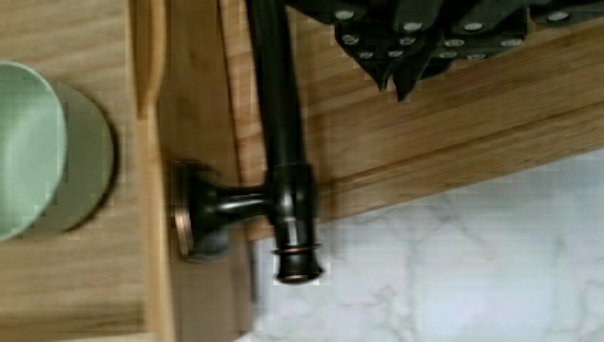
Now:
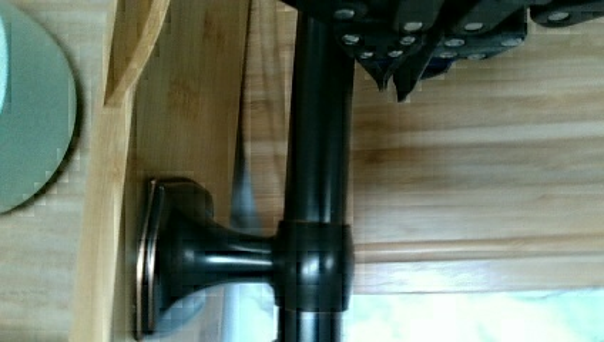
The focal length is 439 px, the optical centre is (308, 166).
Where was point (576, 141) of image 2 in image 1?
[370, 101]
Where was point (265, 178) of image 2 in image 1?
hidden
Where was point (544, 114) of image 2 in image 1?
[345, 87]
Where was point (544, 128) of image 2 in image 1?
[347, 97]
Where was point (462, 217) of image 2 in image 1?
hidden
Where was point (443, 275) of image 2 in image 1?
hidden
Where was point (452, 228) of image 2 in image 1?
hidden
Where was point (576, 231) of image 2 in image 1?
[381, 163]
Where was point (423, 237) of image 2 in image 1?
hidden
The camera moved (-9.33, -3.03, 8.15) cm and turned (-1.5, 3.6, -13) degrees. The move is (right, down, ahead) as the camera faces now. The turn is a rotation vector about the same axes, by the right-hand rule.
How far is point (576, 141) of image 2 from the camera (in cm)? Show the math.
Same point in image 1: (370, 101)
Lens distortion: small
Without the rotation = (370, 101) rotated by (1.5, -3.6, 13) degrees = (357, 102)
Disparity in x = 357 - 576 = -219 px
Pixels from centre = 357 - 308 = 49 px
Depth = (focal length · move right - pixels from centre · move ahead) / disparity = (439 · (-9.33) - 49 · 8.15) / (-219) = (-4095.87 - 399.35) / (-219) = -4495.22 / (-219) = 20.5 cm
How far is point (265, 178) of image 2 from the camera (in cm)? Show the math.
Same point in image 1: hidden, so can't triangulate
Depth ≈ 21.9 cm
